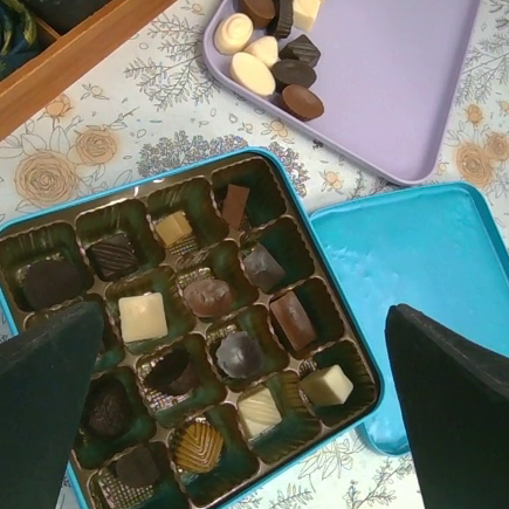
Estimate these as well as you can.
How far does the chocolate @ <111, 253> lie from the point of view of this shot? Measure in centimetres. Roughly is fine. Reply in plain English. The chocolate @ <111, 253> lies at roughly 30 centimetres from the camera.
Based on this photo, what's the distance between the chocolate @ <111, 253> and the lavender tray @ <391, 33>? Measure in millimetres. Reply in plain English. Straight-line distance, the chocolate @ <111, 253> to the lavender tray @ <391, 33>: 342 millimetres.
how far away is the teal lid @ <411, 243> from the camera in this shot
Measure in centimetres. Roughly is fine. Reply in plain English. The distance between the lens and the teal lid @ <411, 243> is 41 centimetres.
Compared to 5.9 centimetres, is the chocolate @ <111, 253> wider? no
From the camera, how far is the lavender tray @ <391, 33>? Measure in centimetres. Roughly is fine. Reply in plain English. The camera sees the lavender tray @ <391, 33> at a depth of 47 centimetres.
